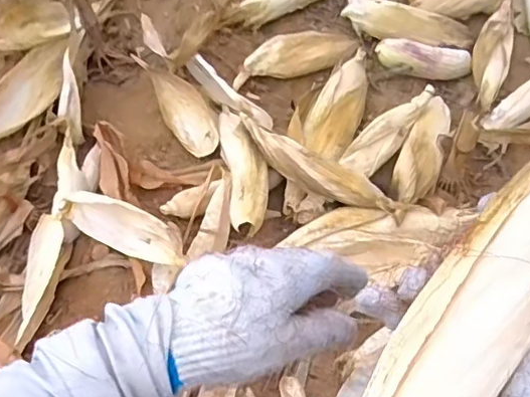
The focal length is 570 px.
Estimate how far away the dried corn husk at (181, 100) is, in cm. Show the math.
Edges: (132, 54), (203, 157)
Actual size ≈ 22.1 cm
Size in pixels = √((203 − 132)² + (157 − 54)²) = 125 px
Distance from the camera = focal length × actual size ÷ size in pixels = 570 × 22.1 ÷ 125 = 100.8 cm
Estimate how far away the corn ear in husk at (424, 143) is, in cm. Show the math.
Edges: (442, 98), (401, 202)
Actual size ≈ 18.1 cm
Size in pixels = √((442 − 401)² + (202 − 98)²) = 112 px
Distance from the camera = focal length × actual size ÷ size in pixels = 570 × 18.1 ÷ 112 = 92.1 cm
